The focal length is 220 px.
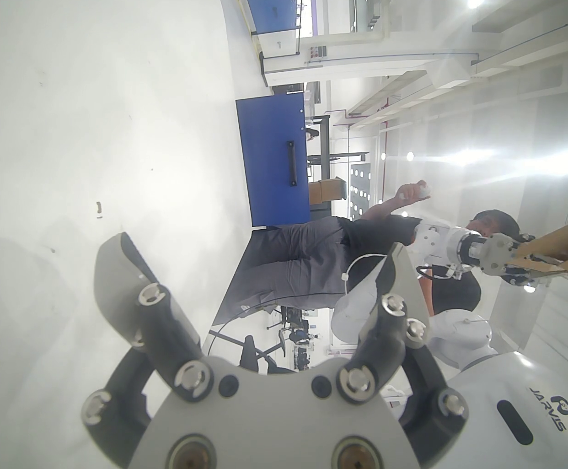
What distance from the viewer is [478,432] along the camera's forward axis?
0.318 meters

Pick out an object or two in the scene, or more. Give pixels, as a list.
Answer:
- brown carton [558, 248]

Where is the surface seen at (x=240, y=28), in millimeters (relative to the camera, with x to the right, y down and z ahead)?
(-730, -3461, 3478)

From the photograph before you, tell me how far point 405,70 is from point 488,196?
3.352m

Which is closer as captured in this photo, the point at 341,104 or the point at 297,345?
the point at 297,345

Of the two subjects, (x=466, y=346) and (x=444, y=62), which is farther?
(x=444, y=62)

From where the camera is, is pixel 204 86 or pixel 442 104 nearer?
pixel 204 86

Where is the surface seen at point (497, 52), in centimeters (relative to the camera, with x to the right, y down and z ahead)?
(442.5, -375.4, 406.0)

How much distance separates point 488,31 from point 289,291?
6.824 meters

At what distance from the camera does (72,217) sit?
124mm

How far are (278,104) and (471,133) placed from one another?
5.677 meters

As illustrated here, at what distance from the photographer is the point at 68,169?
12.3 centimetres

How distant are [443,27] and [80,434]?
682.6 cm

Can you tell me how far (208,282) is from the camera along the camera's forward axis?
326 millimetres

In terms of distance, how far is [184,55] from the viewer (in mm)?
288

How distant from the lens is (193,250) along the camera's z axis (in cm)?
28.3

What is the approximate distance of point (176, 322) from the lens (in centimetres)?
7.2

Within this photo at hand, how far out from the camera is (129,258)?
80 millimetres
